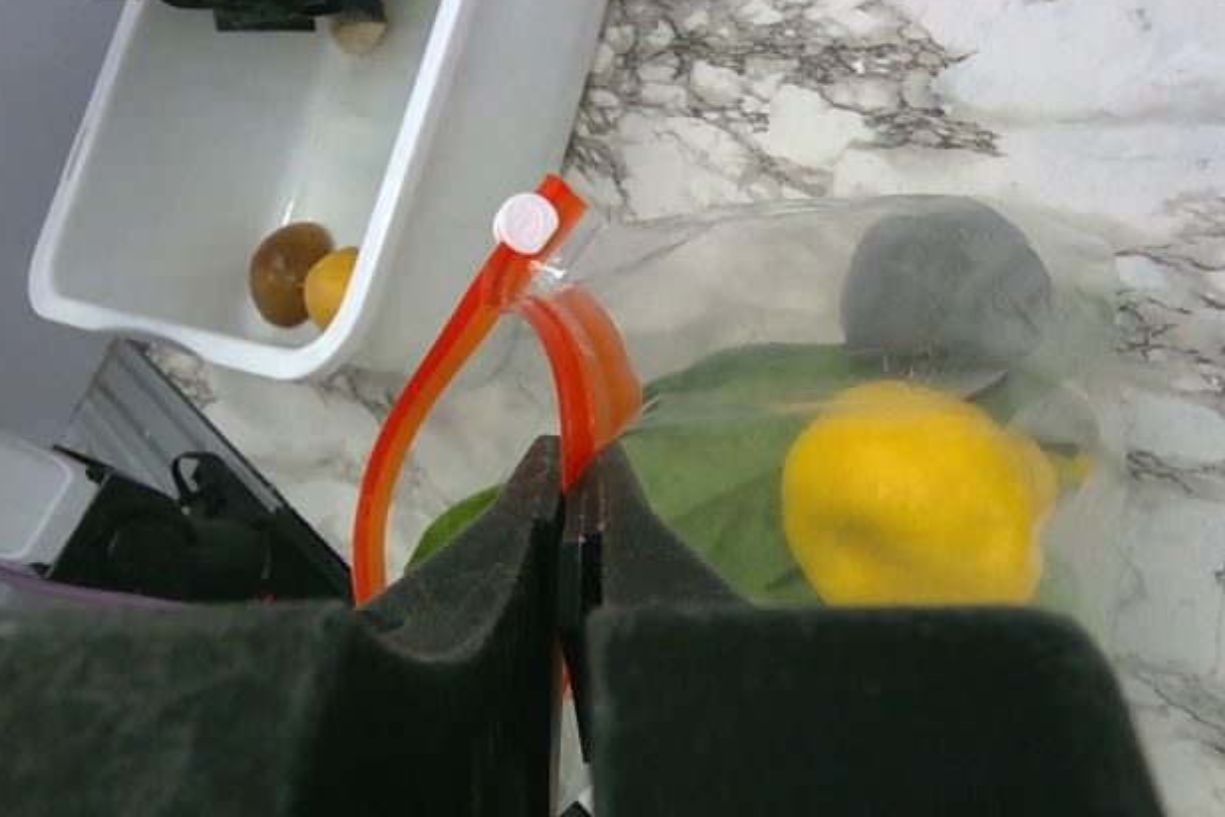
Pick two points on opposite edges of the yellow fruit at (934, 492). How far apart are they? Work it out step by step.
Real span ≈ 8.0 cm
Edge pixels: (782, 492), (1056, 492)
Span in pixels = 1056 - 782 = 274 px
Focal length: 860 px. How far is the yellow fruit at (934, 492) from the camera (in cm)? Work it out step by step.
Depth = focal length * real span / span in pixels = 860 * 8.0 / 274 = 25.1 cm
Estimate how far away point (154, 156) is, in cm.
58.0
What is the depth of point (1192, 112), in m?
0.367
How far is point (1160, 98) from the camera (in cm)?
37.4
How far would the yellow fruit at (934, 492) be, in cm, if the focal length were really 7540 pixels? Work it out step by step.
Depth = focal length * real span / span in pixels = 7540 * 8.0 / 274 = 220.1 cm
